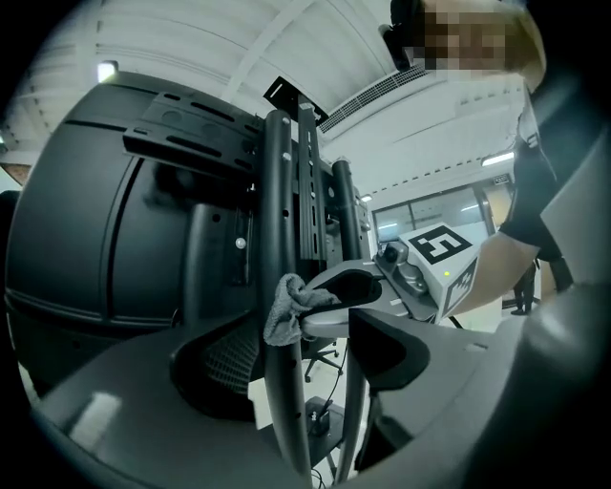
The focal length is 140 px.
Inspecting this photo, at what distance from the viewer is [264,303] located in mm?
152

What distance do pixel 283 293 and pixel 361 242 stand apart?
0.263 m

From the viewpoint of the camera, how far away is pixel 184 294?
171 millimetres

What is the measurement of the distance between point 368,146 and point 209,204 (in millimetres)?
1942

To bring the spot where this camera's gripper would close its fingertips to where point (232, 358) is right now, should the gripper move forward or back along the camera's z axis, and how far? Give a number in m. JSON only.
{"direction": "back", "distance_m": 0.050}

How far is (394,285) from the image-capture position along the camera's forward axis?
136 millimetres

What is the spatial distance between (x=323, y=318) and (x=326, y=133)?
5.732 feet

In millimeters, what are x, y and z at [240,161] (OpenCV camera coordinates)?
(-100, -124, 197)

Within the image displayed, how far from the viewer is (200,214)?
200mm

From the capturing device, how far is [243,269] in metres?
0.226

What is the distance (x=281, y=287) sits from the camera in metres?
0.119

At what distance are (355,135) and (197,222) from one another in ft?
5.856

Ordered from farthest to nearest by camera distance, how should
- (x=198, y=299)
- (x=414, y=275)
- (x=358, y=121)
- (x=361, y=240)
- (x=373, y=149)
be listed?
1. (x=373, y=149)
2. (x=358, y=121)
3. (x=361, y=240)
4. (x=198, y=299)
5. (x=414, y=275)

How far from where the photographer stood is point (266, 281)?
0.508ft

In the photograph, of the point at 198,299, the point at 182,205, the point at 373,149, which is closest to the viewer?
the point at 198,299

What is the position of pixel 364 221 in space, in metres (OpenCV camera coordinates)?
(0.214, -0.073, 0.495)

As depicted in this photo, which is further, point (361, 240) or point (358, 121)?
point (358, 121)

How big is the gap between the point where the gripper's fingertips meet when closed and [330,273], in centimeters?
6.7

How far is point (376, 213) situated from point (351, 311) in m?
4.123

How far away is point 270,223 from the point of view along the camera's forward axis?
0.169m

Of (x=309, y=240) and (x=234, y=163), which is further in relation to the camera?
(x=309, y=240)

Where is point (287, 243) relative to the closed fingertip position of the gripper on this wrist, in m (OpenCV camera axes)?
(-0.028, -0.051, 0.060)

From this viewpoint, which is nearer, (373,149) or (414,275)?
(414,275)

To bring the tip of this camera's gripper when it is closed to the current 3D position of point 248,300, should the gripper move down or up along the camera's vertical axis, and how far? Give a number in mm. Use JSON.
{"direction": "down", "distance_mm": 45}

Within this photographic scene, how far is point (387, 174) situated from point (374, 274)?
10.435 feet

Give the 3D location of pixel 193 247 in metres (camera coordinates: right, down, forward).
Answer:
(-0.169, 0.010, 0.188)

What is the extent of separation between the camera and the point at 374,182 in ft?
9.399
